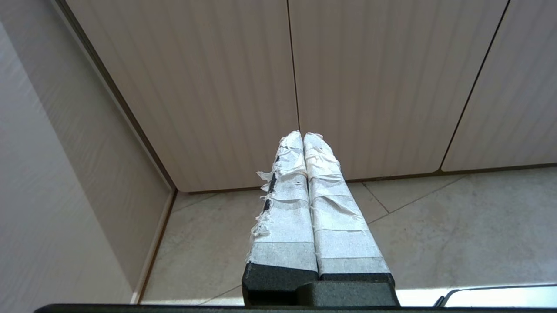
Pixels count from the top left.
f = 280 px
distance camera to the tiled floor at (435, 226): 79.1 cm.
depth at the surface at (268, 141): 77.4 cm.
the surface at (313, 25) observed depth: 55.0 cm.
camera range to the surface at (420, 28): 55.7 cm.
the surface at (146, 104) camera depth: 67.0 cm.
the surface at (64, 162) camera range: 51.7 cm.
